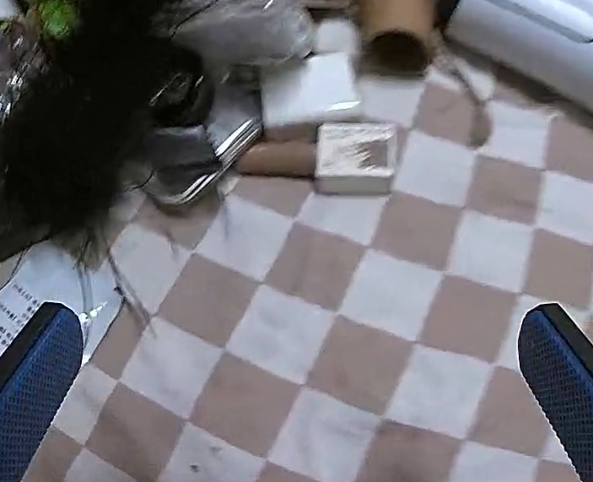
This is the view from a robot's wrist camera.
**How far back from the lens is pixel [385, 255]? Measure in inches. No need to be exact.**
10

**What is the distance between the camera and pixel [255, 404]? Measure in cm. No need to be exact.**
23

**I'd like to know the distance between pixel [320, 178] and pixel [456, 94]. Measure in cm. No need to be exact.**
10

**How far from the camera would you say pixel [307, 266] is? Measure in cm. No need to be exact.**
26

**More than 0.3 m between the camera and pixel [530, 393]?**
Nope

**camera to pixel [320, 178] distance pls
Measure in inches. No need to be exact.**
10

